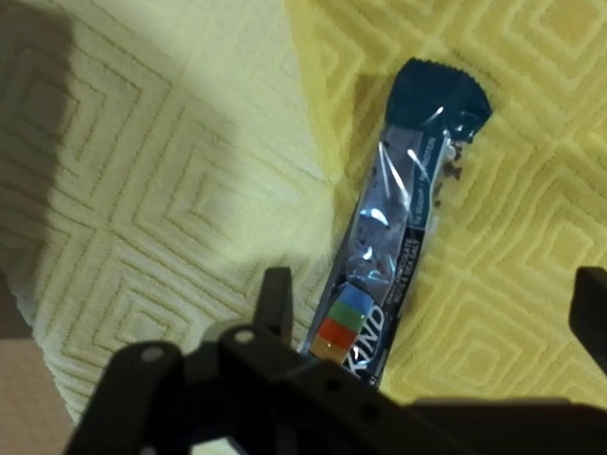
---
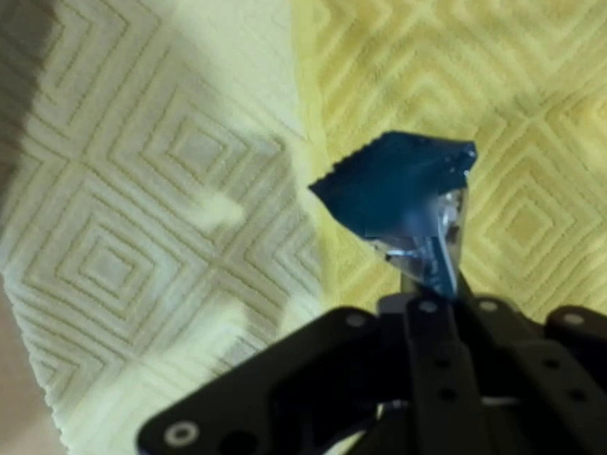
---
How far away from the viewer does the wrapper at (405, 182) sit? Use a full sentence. The wrapper at (405, 182) appears at a camera distance of 12.4 cm.
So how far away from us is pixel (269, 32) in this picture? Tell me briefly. Measured from the camera, pixel (269, 32) is 22.7 cm away.
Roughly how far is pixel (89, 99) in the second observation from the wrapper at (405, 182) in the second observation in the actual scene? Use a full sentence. distance from pixel (89, 99) in the second observation to the wrapper at (405, 182) in the second observation is roughly 16.9 cm
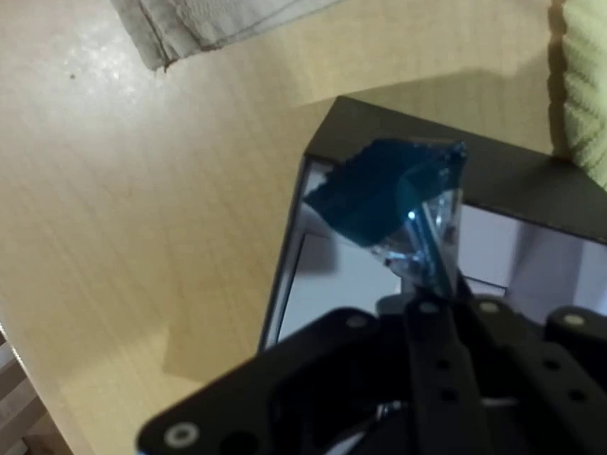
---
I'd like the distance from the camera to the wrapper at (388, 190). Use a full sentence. Relative to the camera, the wrapper at (388, 190) sits at a depth of 12.2 cm.
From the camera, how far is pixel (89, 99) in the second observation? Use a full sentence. The camera depth at pixel (89, 99) in the second observation is 23.6 cm.
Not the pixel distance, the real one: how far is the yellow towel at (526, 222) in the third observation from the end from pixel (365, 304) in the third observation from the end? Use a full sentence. distance from the yellow towel at (526, 222) in the third observation from the end to pixel (365, 304) in the third observation from the end is roughly 9.1 cm
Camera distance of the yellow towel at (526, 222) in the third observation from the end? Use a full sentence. The yellow towel at (526, 222) in the third observation from the end sits 24.9 cm from the camera.
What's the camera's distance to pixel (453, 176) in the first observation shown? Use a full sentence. The distance from the camera to pixel (453, 176) in the first observation shown comes out to 22.3 cm.
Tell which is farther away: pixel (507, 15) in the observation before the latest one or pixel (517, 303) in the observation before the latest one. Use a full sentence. When pixel (507, 15) in the observation before the latest one and pixel (517, 303) in the observation before the latest one are compared by camera distance, the farther is pixel (517, 303) in the observation before the latest one.
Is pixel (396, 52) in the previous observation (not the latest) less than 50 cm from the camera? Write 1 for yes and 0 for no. 1
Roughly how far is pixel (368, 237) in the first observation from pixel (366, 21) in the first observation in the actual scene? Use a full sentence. A straight line from pixel (368, 237) in the first observation to pixel (366, 21) in the first observation would be 9.1 cm long.
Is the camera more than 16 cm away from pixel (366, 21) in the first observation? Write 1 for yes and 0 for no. 1
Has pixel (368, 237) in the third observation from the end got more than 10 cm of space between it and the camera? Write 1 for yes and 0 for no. 1
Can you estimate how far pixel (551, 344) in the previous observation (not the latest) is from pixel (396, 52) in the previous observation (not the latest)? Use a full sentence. Measured point to point, pixel (396, 52) in the previous observation (not the latest) and pixel (551, 344) in the previous observation (not the latest) are 16.3 cm apart.
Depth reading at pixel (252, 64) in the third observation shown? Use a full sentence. The z-distance from the camera to pixel (252, 64) in the third observation shown is 25.4 cm.
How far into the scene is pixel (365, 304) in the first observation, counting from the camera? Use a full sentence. Measured from the camera, pixel (365, 304) in the first observation is 23.3 cm away.
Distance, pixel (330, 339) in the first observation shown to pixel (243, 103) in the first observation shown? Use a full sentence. Pixel (330, 339) in the first observation shown and pixel (243, 103) in the first observation shown are 11.3 cm apart.
